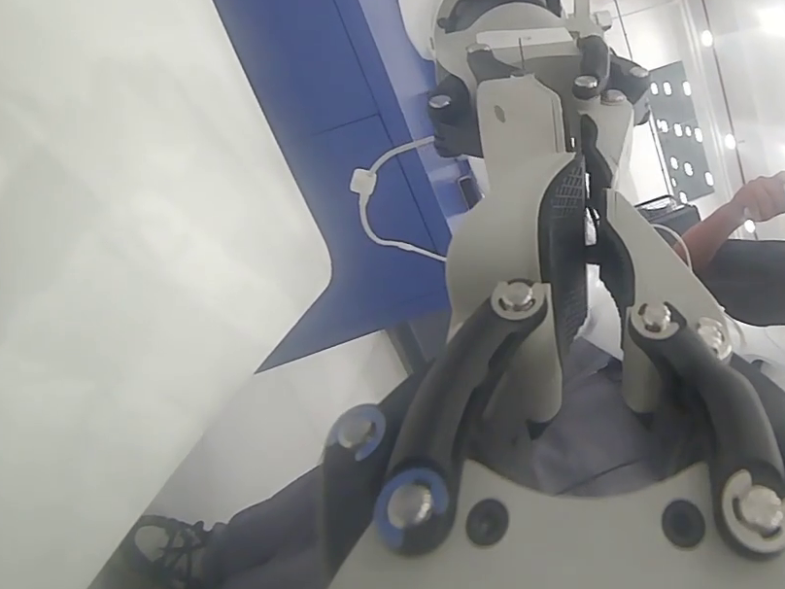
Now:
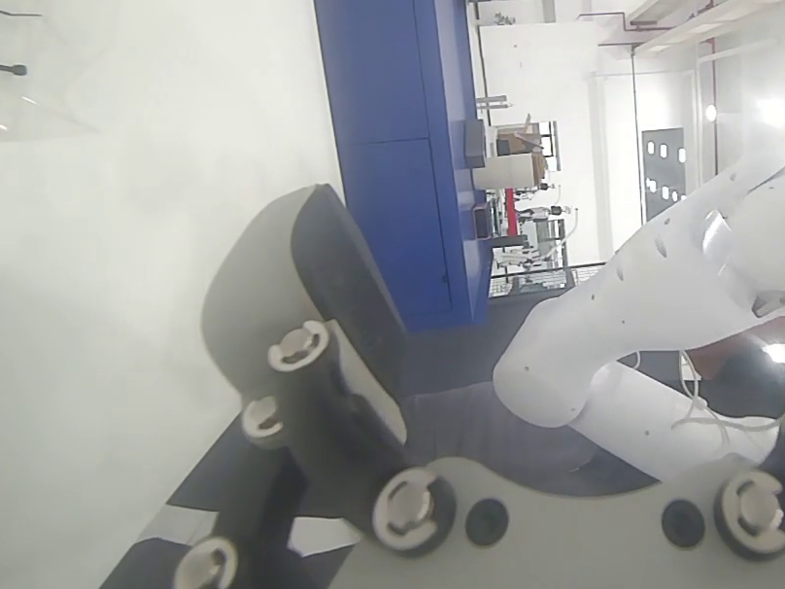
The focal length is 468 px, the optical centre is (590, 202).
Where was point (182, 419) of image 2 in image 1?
[122, 451]
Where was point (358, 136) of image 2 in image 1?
[303, 128]
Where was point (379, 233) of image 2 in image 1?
[354, 224]
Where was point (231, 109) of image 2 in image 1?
[117, 119]
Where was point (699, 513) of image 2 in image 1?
on the gripper
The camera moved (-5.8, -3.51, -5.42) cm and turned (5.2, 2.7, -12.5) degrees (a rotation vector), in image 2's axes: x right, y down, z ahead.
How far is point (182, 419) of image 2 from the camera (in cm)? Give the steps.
In image 1: (122, 451)
Lens distortion: too large to triangulate
Depth ~ 29.0 cm
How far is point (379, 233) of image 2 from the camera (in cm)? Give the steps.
In image 1: (354, 224)
Lens distortion: small
Corrected for the turn = (354, 224) rotated by (-5.2, -2.7, 12.5) degrees = (321, 212)
Disparity in x = 321 - 379 = -58 px
Pixels from centre = 321 - 590 = -269 px
Depth = (focal length * move right - pixels from centre * move ahead) / disparity = (468 * (-5.8) - (-269) * (-5.42)) / (-58) = (-2714.4 - 1457.98) / (-58) = -4172.38 / (-58) = 71.9 cm
